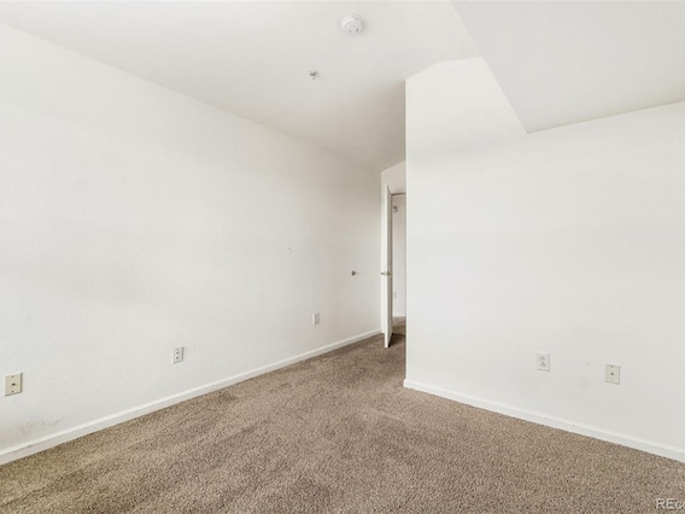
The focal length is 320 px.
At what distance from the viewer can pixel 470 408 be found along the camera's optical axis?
2145 millimetres

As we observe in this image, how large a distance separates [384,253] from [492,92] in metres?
1.93

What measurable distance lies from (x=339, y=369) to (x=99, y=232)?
2095mm

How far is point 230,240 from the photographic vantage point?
8.69 feet

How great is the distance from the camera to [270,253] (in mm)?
2952

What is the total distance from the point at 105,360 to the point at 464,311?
92.6 inches

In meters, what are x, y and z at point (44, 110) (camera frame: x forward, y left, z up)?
(1.77, 1.64, 0.80)

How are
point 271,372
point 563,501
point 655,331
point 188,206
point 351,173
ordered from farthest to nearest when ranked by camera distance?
point 351,173, point 271,372, point 188,206, point 655,331, point 563,501

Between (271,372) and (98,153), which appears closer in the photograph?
(98,153)

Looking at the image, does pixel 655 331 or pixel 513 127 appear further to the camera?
pixel 513 127

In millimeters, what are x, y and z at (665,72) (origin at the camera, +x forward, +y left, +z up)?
(1346, -1402, 799)

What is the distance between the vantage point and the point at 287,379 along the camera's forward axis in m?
2.69

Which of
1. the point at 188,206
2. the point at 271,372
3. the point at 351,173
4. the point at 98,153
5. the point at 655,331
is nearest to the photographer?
the point at 655,331

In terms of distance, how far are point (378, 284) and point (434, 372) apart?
1.92 meters

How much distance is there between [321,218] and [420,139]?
4.58ft

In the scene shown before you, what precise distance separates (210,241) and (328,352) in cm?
172

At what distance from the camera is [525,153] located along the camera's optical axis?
200 cm

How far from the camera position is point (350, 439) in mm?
1780

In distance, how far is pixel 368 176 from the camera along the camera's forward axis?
4.15 m

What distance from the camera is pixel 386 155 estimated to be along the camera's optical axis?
387 cm

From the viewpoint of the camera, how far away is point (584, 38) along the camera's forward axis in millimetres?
1171

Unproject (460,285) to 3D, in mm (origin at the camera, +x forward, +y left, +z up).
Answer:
(2263, -850, -204)

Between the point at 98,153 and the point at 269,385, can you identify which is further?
the point at 269,385
